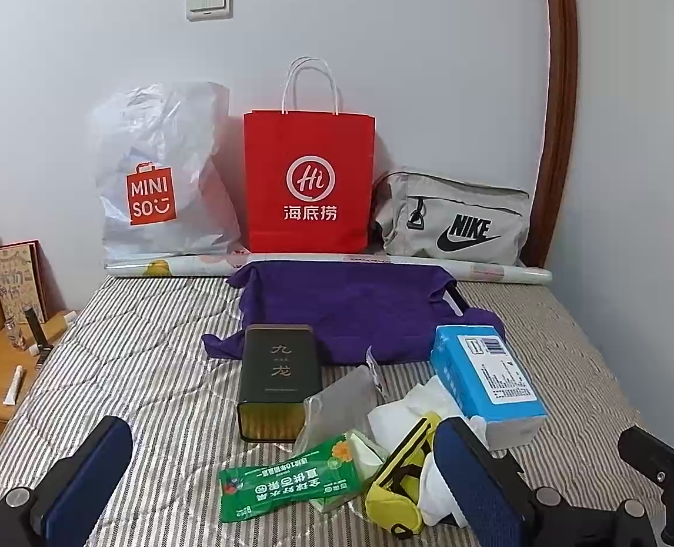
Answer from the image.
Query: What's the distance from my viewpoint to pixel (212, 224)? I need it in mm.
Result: 597 millimeters
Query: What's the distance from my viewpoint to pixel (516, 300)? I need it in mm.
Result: 645 millimeters
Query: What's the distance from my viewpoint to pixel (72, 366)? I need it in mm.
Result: 374 millimeters
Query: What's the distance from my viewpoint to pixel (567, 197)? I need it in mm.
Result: 767 millimeters
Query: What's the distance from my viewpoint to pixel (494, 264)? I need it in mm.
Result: 692 millimeters
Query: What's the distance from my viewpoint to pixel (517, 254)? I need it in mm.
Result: 731 millimeters
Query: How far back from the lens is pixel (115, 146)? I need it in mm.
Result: 508 millimeters
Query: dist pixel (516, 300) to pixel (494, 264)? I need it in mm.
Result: 87 millimeters
